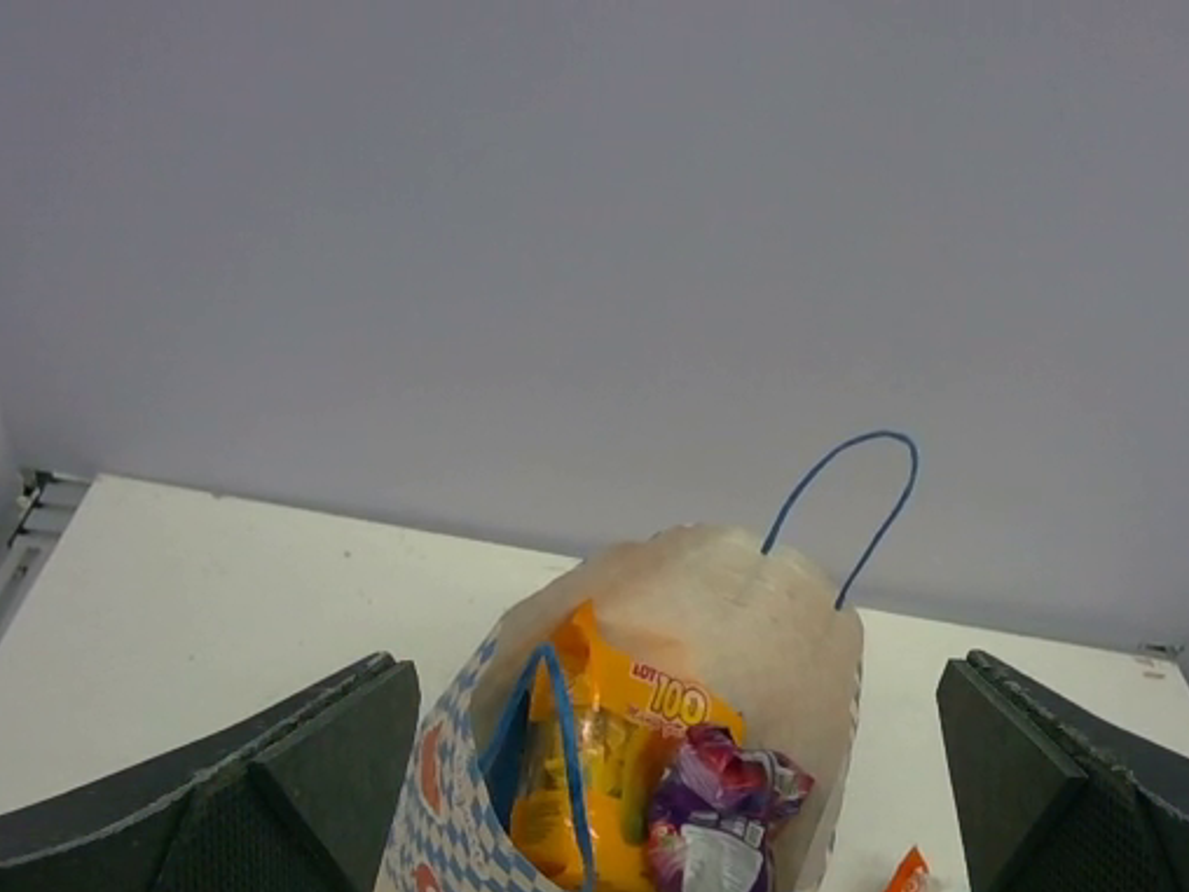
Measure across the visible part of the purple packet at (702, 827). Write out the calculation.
Physical size: about 7.4 cm
Opposite edges: (650, 808), (770, 852)
Apparent size = sqrt((770 - 650)^2 + (852 - 808)^2) = 128 px
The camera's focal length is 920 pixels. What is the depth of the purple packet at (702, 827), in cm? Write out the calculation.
Distance from the camera = focal length * physical size / apparent size = 920 * 7.4 / 128 = 53.2 cm
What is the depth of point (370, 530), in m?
0.794
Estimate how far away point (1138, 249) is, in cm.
68.8
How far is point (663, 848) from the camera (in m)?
0.512
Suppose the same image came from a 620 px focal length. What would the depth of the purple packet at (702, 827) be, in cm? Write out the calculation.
Distance from the camera = focal length * physical size / apparent size = 620 * 7.4 / 128 = 35.8 cm
